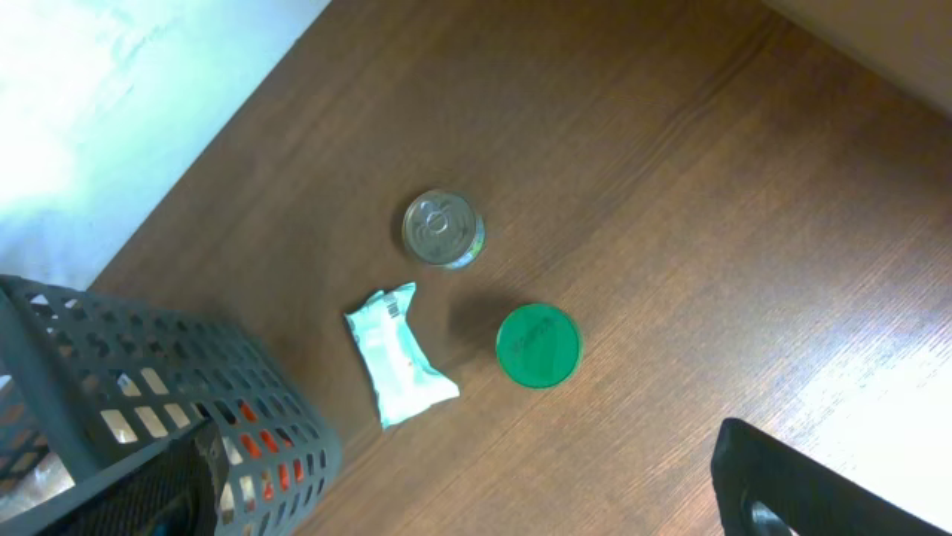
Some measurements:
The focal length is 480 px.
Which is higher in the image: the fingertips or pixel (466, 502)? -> the fingertips
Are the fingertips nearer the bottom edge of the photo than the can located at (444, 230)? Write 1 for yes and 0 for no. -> 1
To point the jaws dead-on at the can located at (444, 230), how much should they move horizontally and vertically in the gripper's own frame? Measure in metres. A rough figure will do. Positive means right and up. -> [-0.03, -0.09]
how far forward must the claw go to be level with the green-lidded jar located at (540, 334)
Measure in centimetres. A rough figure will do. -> 25
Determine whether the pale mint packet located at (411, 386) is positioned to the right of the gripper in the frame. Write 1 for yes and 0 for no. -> 0
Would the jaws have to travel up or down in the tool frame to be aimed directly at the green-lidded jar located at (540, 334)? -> down
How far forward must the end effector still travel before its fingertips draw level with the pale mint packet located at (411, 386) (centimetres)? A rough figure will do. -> 29
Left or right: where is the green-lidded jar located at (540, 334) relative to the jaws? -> right
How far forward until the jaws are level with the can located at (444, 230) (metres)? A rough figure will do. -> 0.36
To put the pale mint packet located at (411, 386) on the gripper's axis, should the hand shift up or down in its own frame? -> down
